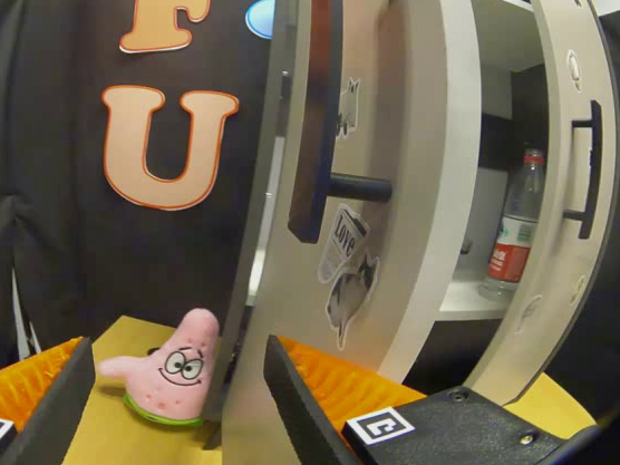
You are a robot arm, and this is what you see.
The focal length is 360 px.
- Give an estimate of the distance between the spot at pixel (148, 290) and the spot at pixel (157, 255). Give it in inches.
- ~4.1 inches
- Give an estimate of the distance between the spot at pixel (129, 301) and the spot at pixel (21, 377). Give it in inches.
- ~30.0 inches
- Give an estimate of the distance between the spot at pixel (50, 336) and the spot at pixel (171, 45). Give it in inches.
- ~35.0 inches
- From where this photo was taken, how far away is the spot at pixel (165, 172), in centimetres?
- ~69.0 centimetres
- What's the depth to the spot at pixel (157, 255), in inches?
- ~29.2 inches
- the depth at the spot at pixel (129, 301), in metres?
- ~0.764 metres
